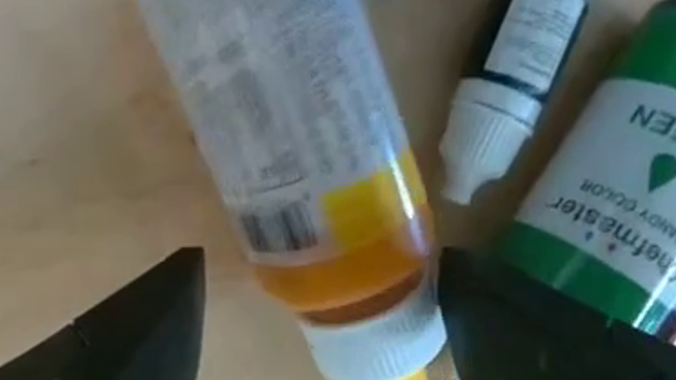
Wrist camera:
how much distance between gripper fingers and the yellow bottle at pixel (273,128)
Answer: From the fingertips, the distance to the yellow bottle at pixel (273,128) comes to 3.4 cm.
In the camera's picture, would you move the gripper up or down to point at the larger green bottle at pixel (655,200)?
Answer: To face the larger green bottle at pixel (655,200) head-on, the arm should shift in its camera frame up.
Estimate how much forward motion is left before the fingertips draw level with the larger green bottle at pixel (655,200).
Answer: The approach-axis offset between the TCP and the larger green bottle at pixel (655,200) is 0.6 cm.
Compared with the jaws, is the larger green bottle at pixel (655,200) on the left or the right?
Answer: The larger green bottle at pixel (655,200) lies to the gripper's right.
